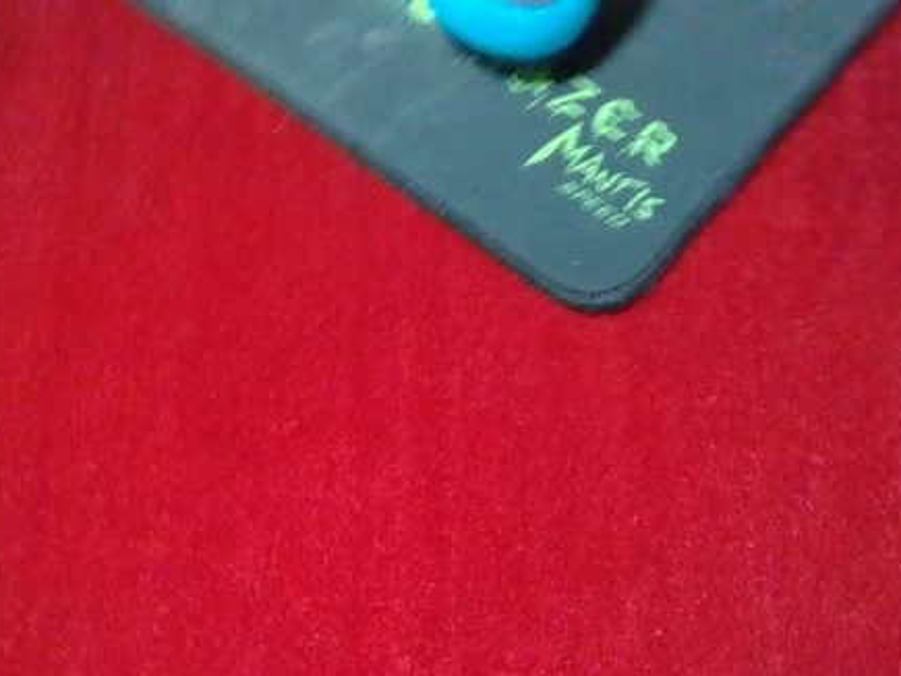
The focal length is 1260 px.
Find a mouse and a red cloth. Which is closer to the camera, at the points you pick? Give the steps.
Mouse: pixel (500, 30), depth ≈ 38.7 cm
Red cloth: pixel (324, 612), depth ≈ 34.8 cm
Comparison: 34.8 < 38.7
Closer to the camera: red cloth
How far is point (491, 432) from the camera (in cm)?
36.5
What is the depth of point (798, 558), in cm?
34.6
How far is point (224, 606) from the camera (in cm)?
35.0
